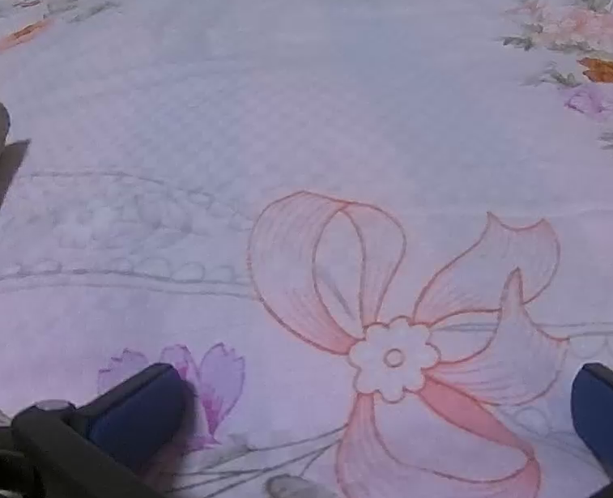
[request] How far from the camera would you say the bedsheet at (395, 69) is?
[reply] 0.300 m.
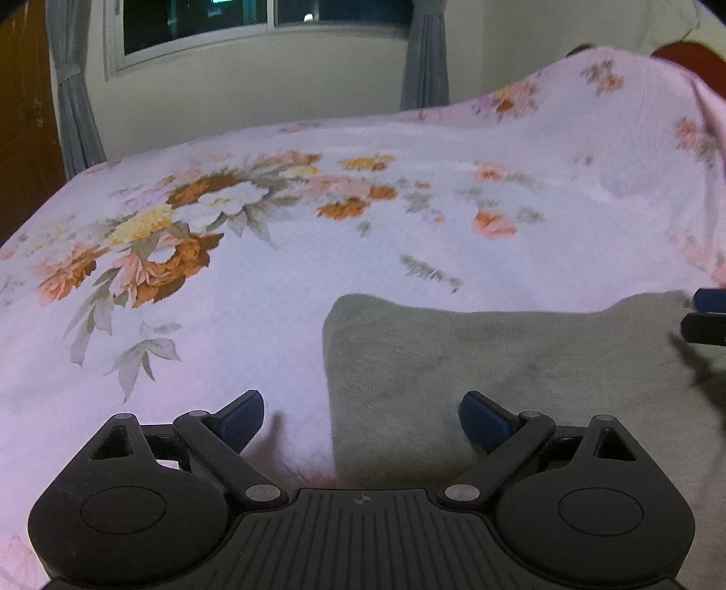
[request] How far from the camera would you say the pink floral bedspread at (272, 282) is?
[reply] 0.276 m.
